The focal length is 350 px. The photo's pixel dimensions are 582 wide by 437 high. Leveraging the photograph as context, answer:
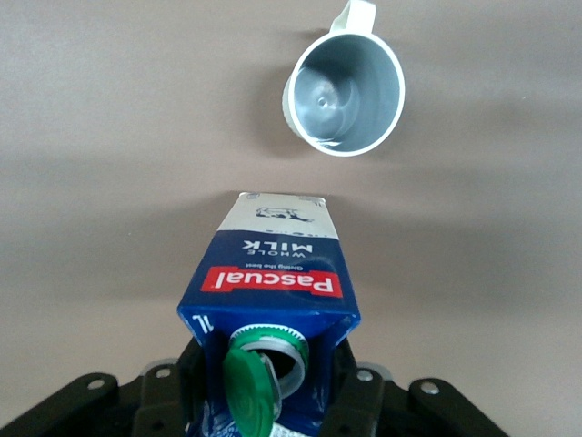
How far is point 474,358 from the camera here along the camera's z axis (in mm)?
429

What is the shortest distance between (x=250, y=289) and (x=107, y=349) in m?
0.33

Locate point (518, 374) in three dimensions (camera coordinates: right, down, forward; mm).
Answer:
(285, 193, 443)

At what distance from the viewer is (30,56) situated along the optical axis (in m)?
0.30

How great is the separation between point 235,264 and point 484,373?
1.385ft

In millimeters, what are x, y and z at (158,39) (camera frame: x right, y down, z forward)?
(-117, -158, 303)

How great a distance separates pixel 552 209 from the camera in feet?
1.26

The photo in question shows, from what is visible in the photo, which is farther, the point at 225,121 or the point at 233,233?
the point at 225,121

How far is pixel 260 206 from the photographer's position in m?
0.25

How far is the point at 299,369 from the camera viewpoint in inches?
5.01

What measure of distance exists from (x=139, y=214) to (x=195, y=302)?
25.0 cm

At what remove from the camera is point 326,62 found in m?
0.31

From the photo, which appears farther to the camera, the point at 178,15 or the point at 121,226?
the point at 121,226

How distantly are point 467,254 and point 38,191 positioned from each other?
1.447 ft

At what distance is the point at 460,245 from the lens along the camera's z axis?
15.14 inches

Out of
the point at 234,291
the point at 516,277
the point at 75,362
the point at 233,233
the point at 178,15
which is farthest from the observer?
the point at 516,277

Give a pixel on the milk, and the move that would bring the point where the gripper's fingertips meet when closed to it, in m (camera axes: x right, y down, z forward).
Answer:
[274,301], offset (0.003, -0.034, -0.038)

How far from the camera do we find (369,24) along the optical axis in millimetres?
241
